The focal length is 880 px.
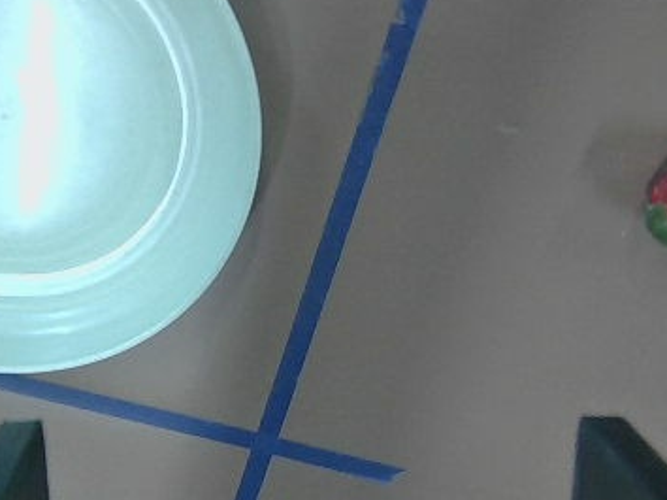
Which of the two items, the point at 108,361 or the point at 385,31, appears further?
the point at 108,361

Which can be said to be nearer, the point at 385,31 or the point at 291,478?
the point at 385,31

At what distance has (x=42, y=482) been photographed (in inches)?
5.46

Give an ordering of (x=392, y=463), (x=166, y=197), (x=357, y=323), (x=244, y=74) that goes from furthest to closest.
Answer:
(x=392, y=463) > (x=357, y=323) > (x=166, y=197) > (x=244, y=74)

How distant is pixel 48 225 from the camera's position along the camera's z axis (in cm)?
33.9

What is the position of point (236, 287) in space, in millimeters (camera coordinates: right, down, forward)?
(-40, 16, 361)

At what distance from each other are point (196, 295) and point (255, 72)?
3.41 inches

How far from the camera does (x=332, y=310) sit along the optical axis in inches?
14.48

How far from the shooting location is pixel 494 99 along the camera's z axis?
13.04 inches

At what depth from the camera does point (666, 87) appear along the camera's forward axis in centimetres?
33.2

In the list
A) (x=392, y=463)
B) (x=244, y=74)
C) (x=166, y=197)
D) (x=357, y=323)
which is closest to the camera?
(x=244, y=74)

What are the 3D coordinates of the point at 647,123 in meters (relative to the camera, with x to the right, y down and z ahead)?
(0.115, -0.047, 0.338)

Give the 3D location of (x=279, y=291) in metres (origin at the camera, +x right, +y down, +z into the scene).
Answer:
(-0.022, 0.017, 0.363)

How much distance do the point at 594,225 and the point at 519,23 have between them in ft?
0.285

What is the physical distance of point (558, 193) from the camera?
1.144 ft

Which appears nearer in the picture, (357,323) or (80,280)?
(80,280)

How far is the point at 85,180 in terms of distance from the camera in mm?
332

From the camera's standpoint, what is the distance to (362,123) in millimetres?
333

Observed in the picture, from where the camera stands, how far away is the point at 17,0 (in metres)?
0.303

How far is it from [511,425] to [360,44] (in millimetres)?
181

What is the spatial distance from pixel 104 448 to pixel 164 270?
0.351ft

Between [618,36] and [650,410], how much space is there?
0.537ft

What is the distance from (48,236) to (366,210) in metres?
0.127
